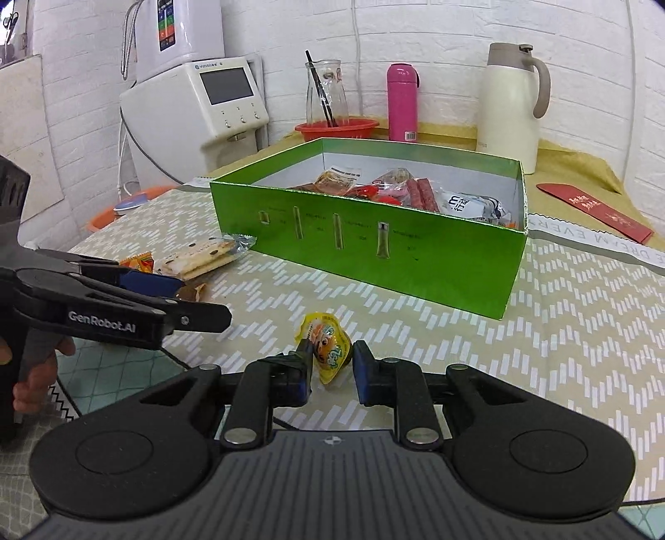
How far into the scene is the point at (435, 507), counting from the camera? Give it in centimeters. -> About 3.6 cm
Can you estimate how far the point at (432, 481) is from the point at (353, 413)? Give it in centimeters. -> About 11.3 cm
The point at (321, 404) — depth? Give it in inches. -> About 6.0 in
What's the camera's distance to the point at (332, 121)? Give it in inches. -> About 24.3 in
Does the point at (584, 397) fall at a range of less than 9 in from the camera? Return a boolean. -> True
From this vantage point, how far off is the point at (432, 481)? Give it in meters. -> About 0.042 m
